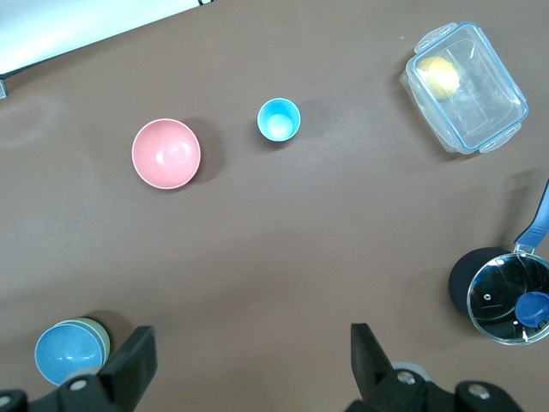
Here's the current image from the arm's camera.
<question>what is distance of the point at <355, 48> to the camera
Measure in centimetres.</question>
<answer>Around 65.1 cm.</answer>
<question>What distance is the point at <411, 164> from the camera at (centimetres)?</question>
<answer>Its depth is about 66.2 cm.</answer>
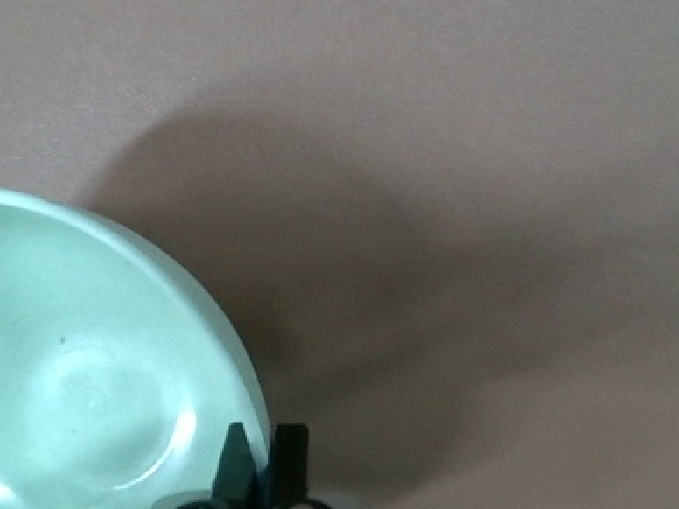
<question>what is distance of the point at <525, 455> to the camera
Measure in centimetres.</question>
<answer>Around 20.8 cm.</answer>
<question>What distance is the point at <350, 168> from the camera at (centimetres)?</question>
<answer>Its depth is about 19.2 cm.</answer>
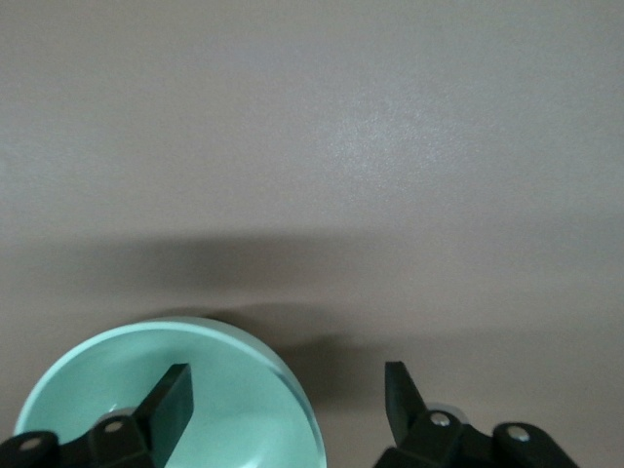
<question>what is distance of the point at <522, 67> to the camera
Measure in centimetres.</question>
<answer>Around 19.4 cm.</answer>
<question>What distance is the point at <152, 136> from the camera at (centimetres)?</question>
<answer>Its depth is about 19.9 cm.</answer>
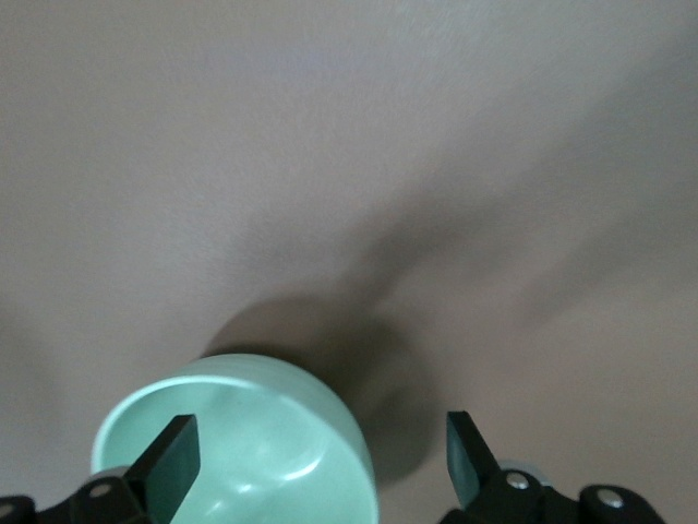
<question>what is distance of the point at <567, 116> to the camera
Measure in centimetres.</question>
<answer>Around 17.7 cm.</answer>
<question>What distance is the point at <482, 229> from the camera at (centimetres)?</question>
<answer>Its depth is about 19.6 cm.</answer>
